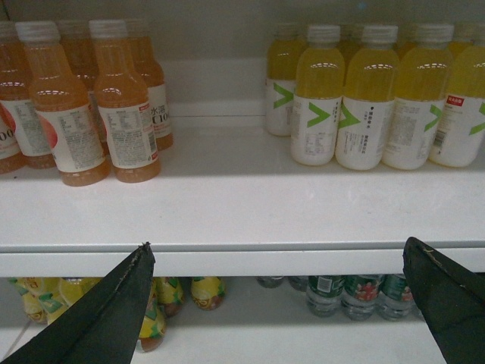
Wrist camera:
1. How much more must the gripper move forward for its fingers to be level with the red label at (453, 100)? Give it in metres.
about 0.328 m
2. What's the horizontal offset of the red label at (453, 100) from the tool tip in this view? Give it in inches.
right by 10.4 in
